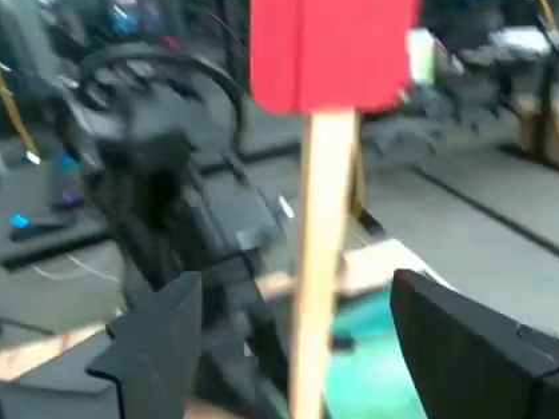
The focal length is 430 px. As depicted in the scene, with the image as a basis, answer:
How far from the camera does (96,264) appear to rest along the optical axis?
8.039 ft

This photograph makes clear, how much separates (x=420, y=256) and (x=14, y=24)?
10.050ft

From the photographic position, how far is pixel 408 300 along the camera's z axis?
0.095 metres

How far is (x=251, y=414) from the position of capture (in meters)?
0.223

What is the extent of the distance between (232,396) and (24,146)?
11.834ft

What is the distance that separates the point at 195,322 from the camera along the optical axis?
0.095 m

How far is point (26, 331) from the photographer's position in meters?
2.010

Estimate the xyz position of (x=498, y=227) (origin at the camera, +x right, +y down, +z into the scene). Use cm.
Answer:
(116.8, 9.7, 235.0)

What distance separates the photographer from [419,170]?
123.84 inches

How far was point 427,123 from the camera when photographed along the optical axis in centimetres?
368.5

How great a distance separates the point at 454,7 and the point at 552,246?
213.9 cm

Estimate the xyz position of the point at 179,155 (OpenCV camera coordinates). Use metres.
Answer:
(-0.060, -0.032, 0.256)

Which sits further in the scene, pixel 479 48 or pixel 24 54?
pixel 24 54

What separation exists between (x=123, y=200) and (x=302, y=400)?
0.518ft

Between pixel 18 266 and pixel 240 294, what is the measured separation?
28.76 inches

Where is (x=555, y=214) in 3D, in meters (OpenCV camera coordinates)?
(1.504, 0.026, 2.399)

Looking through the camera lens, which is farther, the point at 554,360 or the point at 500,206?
the point at 500,206

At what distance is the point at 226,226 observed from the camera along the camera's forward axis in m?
0.235

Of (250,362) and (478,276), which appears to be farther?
(478,276)

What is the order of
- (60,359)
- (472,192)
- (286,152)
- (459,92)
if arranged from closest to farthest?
(60,359), (286,152), (472,192), (459,92)

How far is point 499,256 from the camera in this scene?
6.959 feet

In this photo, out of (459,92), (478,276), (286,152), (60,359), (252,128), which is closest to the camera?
(60,359)

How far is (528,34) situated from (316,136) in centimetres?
311.8
